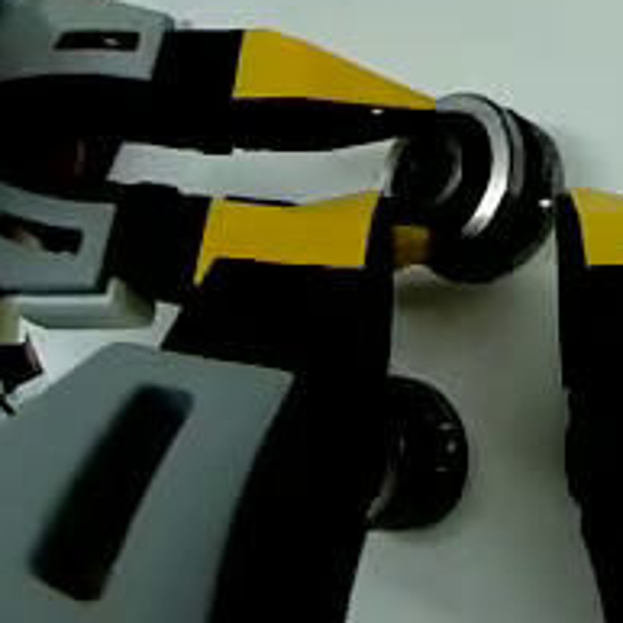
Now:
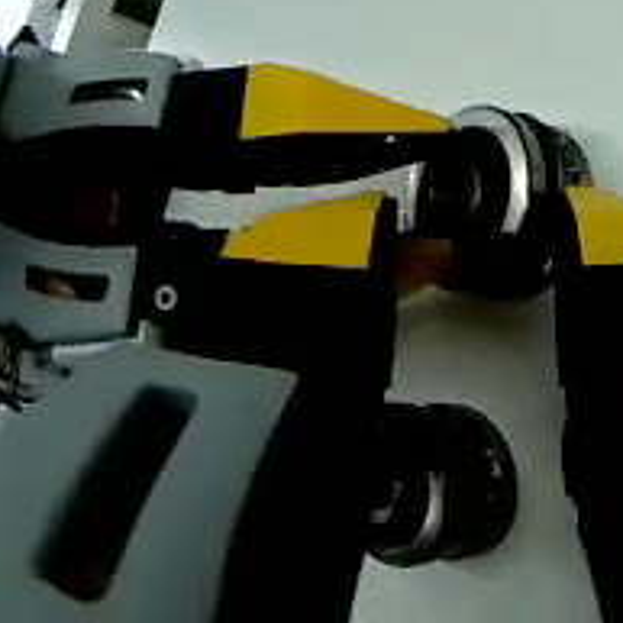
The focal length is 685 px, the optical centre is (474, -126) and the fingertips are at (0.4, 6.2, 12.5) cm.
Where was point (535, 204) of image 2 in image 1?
[514, 191]
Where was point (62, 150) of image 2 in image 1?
[44, 95]
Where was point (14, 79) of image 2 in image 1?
out of view
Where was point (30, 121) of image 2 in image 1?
[12, 63]
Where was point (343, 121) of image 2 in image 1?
[334, 90]
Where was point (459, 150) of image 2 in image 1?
[441, 130]
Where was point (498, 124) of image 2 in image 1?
[484, 112]
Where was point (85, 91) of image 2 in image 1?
[73, 39]
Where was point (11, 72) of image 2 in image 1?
out of view
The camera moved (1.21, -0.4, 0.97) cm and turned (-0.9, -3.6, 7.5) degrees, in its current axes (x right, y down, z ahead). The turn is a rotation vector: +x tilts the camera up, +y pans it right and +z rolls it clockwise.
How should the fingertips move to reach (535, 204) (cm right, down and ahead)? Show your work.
Match in image 1: (514, 191)
Lens distortion: significant, but it mostly cancels in the depth
Corrected for the turn = (514, 191) rotated by (0.9, 3.6, -7.5) degrees = (597, 170)
Parallax in x = 597 - 535 = 62 px
Pixels from centre = 597 - 474 = 123 px
Depth = (focal length * move right - pixels from centre * move ahead) / parallax = (685 * 1.21 - 123 * 0.97) / 62 = (828.85 - 119.31) / 62 = 709.54 / 62 = 11.4 cm
Right of the camera: about 1.1 cm
Down from the camera: about 5.9 cm
Offset = (right, down, depth) - fingertips = (1.1, 5.9, 11.4) - (0.4, 6.2, 12.5) = (0.7, -0.3, -1.1) cm
If I closed now, would that point be between the fingertips? yes
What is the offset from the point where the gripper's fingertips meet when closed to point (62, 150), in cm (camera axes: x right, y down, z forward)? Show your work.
Match in image 1: (44, 95)
Lens distortion: too large to triangulate
Depth by eye: about 14.5 cm
Right of the camera: about -10.8 cm
Down from the camera: about 7.2 cm
Offset = (right, down, depth) - fingertips = (-10.8, 7.2, 14.5) - (0.4, 6.2, 12.5) = (-11.2, 1.0, 2.0) cm
If I closed now, would that point be between the fingertips? no
